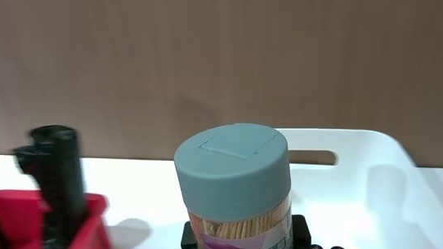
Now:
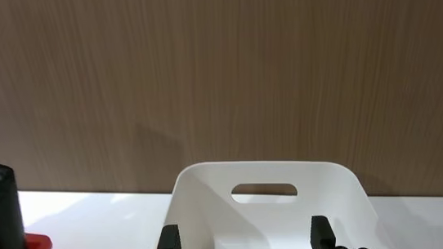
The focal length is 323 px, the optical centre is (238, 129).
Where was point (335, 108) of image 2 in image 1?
[376, 78]
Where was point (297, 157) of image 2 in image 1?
[334, 127]
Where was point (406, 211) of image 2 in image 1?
[442, 183]
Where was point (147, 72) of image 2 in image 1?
[191, 41]
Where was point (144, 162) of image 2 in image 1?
[183, 131]
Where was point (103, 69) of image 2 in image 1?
[147, 39]
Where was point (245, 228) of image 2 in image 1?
hidden
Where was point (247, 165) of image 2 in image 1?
[290, 132]
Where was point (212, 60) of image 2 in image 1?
[256, 30]
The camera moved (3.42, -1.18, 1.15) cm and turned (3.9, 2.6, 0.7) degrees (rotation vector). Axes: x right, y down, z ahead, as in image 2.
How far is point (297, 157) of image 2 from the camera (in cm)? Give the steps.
In image 1: (334, 127)
Lens distortion: small
Without the rotation = (334, 127) rotated by (-3.9, -2.6, -0.7) degrees = (319, 148)
Shift in x = 319 − 297 = 22 px
Pixels from centre = 319 − 238 = 81 px
Depth = (focal length × move right − pixels from centre × move ahead) ÷ shift = (323 × 3.42 − 81 × 1.15) ÷ 22 = (1104.66 − 93.15) ÷ 22 = 1011.51 ÷ 22 = 46.0 cm
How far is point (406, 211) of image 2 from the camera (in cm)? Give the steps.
In image 1: (442, 183)
Lens distortion: small
Without the rotation = (442, 183) rotated by (-3.9, -2.6, -0.7) degrees = (425, 202)
Shift in x = 425 − 406 = 19 px
Pixels from centre = 425 − 238 = 187 px
Depth = (focal length × move right − pixels from centre × move ahead) ÷ shift = (323 × 3.42 − 187 × 1.15) ÷ 19 = (1104.66 − 215.05) ÷ 19 = 889.61 ÷ 19 = 46.8 cm
